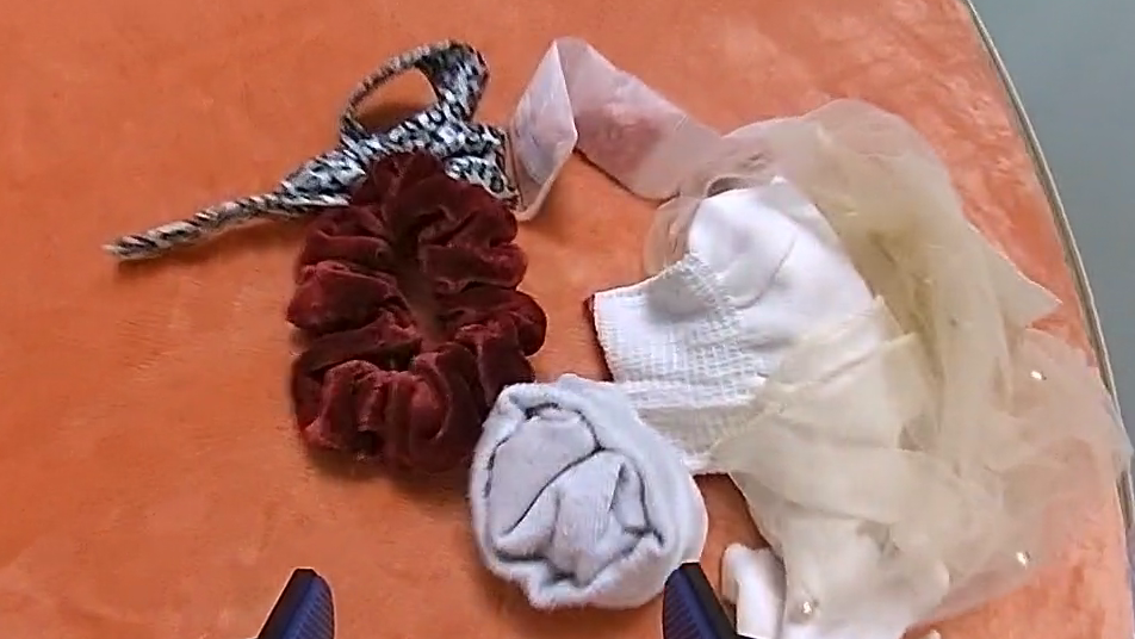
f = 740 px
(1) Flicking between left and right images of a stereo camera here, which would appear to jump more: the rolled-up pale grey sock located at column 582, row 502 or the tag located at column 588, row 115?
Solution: the rolled-up pale grey sock
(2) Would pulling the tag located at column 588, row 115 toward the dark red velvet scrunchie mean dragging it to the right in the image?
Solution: no
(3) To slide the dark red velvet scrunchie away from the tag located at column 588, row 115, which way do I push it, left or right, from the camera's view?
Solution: left
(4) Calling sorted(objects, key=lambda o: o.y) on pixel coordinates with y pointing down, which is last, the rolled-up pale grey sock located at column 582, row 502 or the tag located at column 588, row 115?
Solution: the rolled-up pale grey sock
